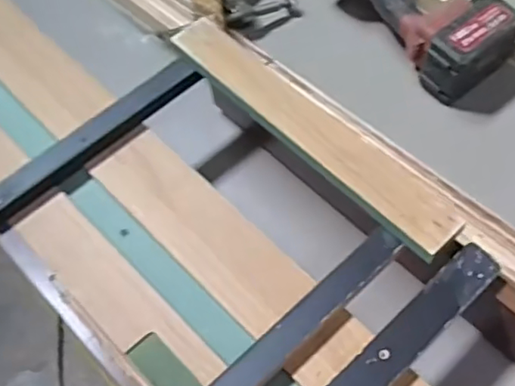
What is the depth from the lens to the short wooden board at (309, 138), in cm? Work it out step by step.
Opposite edges: (181, 26), (450, 239)
Real size parallel to the image plane ≈ 32.1 cm
Apparent size = sqrt((450 - 181)^2 + (239 - 26)^2) = 343 px
Focal length ≈ 600 px
Distance from the camera = focal length * real size / apparent size = 600 * 32.1 / 343 = 56.2 cm
